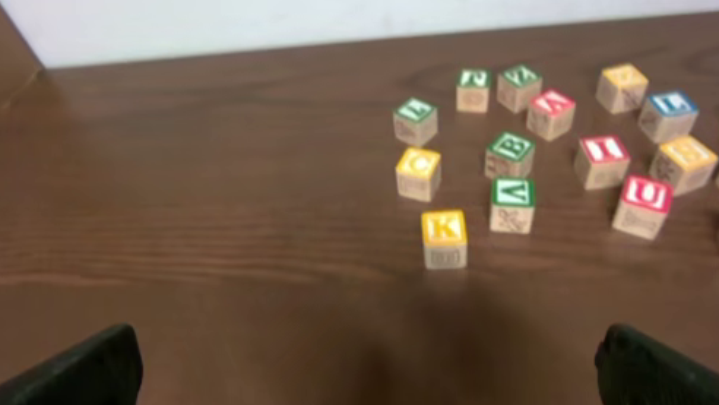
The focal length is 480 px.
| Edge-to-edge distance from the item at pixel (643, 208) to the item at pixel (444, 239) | 0.11 metres |
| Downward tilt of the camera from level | 48° |
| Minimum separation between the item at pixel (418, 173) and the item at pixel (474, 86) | 0.09 metres |
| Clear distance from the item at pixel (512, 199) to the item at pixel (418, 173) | 0.05 metres |
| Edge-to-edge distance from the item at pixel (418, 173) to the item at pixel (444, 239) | 0.04 metres |
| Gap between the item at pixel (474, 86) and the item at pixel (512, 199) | 0.12 metres |
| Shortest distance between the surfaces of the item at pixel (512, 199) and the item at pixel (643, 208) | 0.06 metres |
